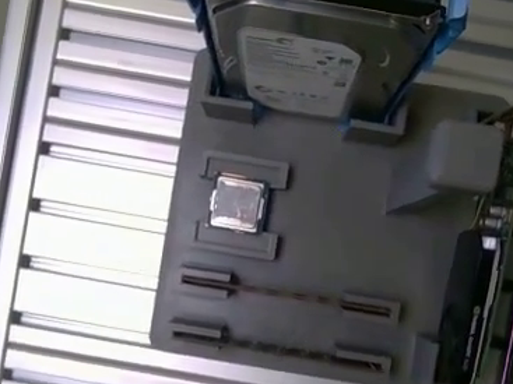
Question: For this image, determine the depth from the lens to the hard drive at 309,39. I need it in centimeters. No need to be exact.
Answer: The hard drive at 309,39 sits about 25 cm away.

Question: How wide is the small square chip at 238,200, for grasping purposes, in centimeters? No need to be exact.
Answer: It measures about 3 cm.

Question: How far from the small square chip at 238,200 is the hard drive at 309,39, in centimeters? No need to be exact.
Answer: approx 13 cm

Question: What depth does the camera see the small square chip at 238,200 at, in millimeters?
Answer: It's roughly 359 mm from the lens.

